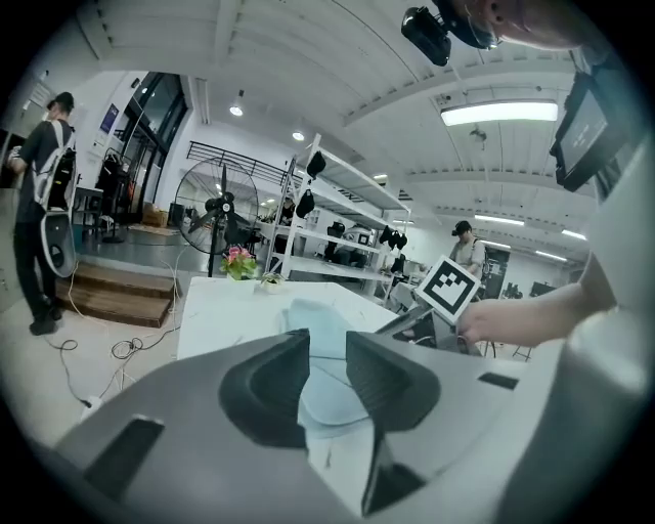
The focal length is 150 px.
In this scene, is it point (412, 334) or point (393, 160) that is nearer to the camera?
point (412, 334)

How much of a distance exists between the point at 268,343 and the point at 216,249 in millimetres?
1457

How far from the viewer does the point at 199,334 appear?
0.229 m

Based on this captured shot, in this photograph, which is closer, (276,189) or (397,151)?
(397,151)

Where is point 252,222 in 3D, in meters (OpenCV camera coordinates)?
(-0.725, -0.354, 1.403)

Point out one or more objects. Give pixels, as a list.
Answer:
- person [31,210]
- towel [313,313]

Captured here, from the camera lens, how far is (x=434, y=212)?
13.617 ft

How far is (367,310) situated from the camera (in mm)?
590

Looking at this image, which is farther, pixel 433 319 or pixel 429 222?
pixel 429 222

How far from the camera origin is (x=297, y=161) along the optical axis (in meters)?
1.730

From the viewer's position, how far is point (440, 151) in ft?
6.187

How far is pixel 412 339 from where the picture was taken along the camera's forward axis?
0.186 metres

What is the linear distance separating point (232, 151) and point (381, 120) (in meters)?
6.200

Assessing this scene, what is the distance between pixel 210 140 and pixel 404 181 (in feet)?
23.693

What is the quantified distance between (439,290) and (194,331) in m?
0.417

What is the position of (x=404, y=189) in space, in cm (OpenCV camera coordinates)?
(180.0, -159.4, 317.3)

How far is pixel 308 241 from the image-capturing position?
20.294ft

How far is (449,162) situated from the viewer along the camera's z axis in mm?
2017
